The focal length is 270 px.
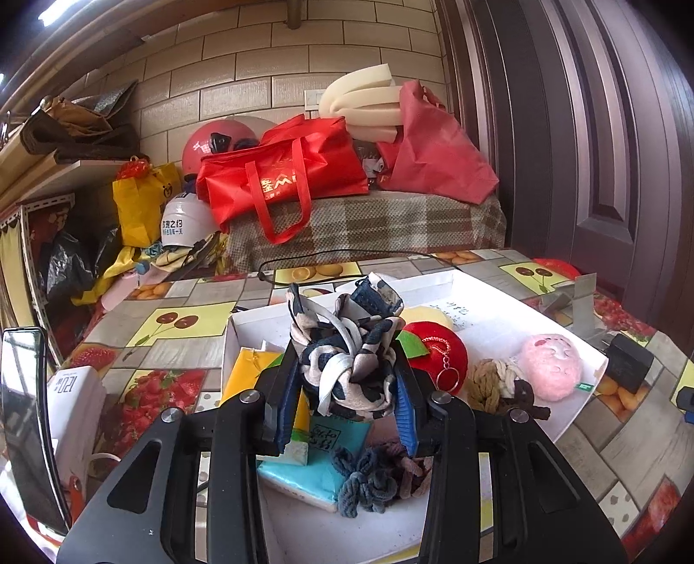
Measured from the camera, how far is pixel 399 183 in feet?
2.114

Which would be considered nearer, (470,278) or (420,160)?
(470,278)

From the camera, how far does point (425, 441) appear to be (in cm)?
6.3

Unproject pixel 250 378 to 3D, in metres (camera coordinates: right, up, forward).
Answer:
(-0.055, -0.056, 0.144)

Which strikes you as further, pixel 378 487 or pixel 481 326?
pixel 481 326

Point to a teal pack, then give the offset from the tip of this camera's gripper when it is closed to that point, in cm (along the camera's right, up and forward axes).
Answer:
(308, 469), offset (-1.9, -6.7, -1.0)

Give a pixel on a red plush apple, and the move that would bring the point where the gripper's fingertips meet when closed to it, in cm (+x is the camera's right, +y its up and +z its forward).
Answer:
(438,352), offset (6.8, -1.4, 4.9)

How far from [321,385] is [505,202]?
79.2 cm

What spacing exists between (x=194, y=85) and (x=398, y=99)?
2.454ft

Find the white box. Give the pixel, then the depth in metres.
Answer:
(499,304), 0.285 metres

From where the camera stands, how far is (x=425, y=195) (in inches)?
23.80

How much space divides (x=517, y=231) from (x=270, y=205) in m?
0.671

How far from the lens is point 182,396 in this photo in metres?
0.206

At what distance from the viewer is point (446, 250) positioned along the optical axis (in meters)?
0.628

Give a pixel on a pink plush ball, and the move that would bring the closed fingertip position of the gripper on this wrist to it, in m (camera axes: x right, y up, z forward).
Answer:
(551, 367), offset (0.169, -0.033, 0.031)

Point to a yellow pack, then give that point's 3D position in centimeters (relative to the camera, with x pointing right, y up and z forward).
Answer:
(247, 369), at (-5.9, -5.3, 15.2)

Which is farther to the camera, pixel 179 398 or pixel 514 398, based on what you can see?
pixel 179 398

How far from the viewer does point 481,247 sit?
0.630m

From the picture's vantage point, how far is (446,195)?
0.592 m

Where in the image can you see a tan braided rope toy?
(490,384)

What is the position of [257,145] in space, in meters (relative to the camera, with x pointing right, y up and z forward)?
(-0.238, 0.380, 0.641)

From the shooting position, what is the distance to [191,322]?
1.119ft

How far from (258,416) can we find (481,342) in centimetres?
23.4
